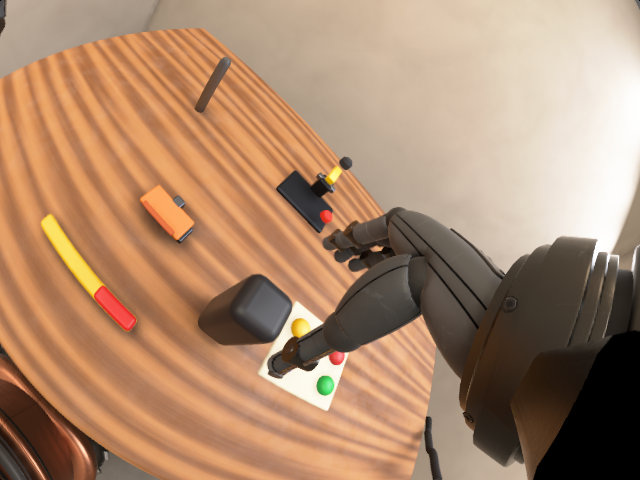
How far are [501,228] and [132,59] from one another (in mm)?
1612

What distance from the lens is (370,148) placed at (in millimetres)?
1072

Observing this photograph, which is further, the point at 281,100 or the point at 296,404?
the point at 281,100

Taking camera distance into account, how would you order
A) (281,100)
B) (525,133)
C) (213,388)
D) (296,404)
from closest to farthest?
(213,388) < (296,404) < (281,100) < (525,133)

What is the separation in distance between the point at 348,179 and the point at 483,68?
0.784m

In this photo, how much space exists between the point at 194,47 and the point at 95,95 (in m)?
0.350

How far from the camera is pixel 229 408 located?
0.243m

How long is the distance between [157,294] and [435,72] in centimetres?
112.7

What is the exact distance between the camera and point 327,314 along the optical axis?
1.392 ft

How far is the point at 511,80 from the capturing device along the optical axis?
610 millimetres

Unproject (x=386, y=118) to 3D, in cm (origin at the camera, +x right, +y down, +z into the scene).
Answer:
(29.7, -54.2, 95.2)

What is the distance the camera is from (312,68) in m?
0.902

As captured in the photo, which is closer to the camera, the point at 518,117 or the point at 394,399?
the point at 394,399

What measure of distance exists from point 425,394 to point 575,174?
124.3 cm

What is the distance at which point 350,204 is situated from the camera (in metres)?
0.625

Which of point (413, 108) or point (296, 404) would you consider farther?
point (413, 108)

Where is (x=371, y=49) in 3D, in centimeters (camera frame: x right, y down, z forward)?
(21.5, -79.6, 76.8)

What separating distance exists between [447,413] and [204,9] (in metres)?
2.823

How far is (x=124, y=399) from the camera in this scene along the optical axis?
6.40 inches

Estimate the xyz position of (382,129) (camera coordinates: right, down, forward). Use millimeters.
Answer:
(285, -503, 992)

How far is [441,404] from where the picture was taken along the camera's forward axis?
3.957ft

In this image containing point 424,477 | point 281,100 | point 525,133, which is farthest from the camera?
point 424,477

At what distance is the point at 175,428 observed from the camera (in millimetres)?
186
